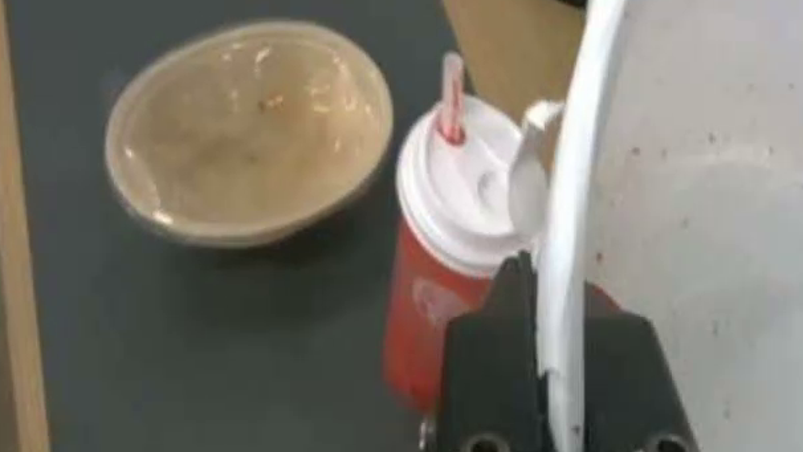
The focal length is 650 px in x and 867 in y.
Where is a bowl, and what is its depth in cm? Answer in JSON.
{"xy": [253, 129], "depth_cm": 53.5}
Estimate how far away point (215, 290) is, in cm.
49.8
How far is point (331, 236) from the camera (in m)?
0.546
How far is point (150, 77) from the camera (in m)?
0.476
